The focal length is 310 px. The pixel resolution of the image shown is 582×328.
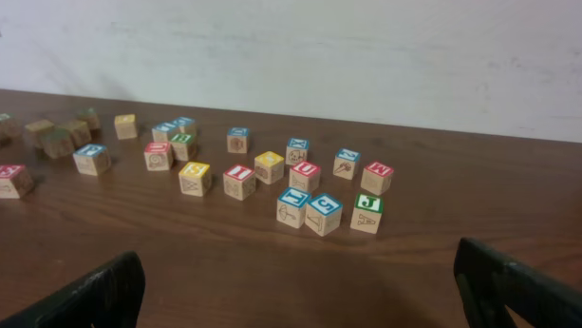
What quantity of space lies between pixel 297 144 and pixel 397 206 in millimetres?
162

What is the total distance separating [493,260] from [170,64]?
63.9 cm

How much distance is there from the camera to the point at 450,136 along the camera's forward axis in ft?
1.907

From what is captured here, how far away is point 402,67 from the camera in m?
0.555

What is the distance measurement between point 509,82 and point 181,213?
588 mm

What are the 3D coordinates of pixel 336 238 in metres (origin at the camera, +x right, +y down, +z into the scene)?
(0.050, 0.082, 0.342)

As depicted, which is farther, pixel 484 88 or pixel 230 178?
pixel 484 88

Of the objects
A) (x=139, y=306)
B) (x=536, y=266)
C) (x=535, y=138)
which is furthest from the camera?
(x=535, y=138)

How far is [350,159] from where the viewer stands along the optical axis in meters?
0.430

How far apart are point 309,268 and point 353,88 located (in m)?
0.387

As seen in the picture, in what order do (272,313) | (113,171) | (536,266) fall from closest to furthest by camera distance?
1. (272,313)
2. (536,266)
3. (113,171)

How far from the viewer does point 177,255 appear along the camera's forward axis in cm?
31.0

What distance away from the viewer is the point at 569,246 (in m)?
0.347

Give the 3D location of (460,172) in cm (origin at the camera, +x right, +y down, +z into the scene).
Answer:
(26.1, 1.3, 47.2)

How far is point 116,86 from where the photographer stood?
0.642 m

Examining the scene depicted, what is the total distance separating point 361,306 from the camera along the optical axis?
27.2cm

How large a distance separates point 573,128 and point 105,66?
3.021 ft

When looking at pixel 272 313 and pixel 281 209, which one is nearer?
pixel 272 313

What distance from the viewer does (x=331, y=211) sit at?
332 mm

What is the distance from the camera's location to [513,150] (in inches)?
21.41

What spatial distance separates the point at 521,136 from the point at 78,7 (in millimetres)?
880

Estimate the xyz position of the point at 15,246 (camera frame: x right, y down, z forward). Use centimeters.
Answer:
(-27.8, 8.3, 30.8)

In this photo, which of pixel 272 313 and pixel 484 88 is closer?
pixel 272 313
